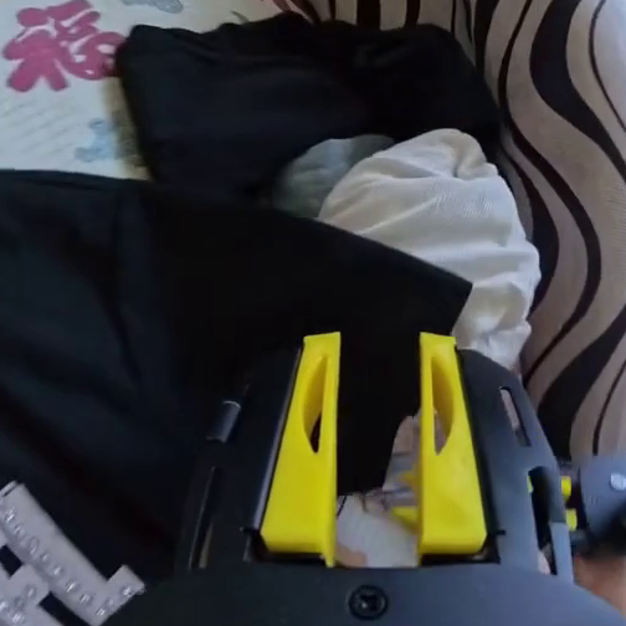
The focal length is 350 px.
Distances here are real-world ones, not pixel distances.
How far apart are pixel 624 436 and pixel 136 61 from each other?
24.72 inches

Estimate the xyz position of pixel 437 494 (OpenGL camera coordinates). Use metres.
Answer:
(0.025, -0.038, -0.064)

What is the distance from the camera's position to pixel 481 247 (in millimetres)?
229

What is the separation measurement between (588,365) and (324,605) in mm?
356

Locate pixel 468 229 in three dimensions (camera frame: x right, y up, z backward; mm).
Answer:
(110, 62, -230)

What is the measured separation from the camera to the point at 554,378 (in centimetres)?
30.2

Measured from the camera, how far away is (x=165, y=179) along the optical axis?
10.33 inches

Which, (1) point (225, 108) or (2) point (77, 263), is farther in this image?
(1) point (225, 108)

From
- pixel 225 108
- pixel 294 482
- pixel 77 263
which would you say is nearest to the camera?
pixel 294 482

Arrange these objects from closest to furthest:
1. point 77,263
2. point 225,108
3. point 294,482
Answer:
point 294,482 → point 77,263 → point 225,108

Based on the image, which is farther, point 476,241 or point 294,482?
point 476,241

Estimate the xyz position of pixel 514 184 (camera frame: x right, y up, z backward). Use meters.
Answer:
(0.203, 0.137, -0.307)

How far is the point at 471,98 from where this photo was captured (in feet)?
0.967

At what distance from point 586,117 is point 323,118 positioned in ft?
0.864

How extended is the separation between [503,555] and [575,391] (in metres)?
0.333

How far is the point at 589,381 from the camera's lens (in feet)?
0.901

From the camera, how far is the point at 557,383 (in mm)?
299

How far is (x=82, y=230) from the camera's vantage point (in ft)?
0.701

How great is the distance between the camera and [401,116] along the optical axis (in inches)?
12.07

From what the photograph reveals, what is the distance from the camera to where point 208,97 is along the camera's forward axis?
0.280 meters

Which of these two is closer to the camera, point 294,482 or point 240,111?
point 294,482

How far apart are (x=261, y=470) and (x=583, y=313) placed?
0.340 metres

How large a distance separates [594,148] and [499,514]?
1.201 ft
